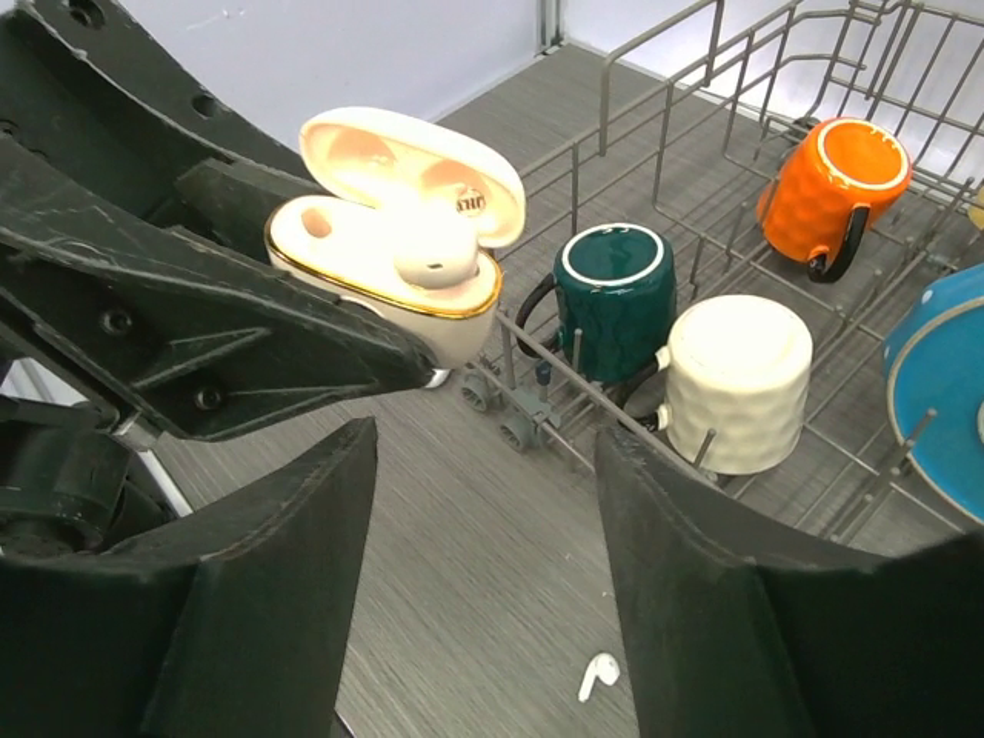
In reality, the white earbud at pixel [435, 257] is 1.6 cm wide.
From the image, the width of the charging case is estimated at 4.8 cm.
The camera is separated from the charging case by 13.2 cm.
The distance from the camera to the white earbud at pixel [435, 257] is 11.9 cm.
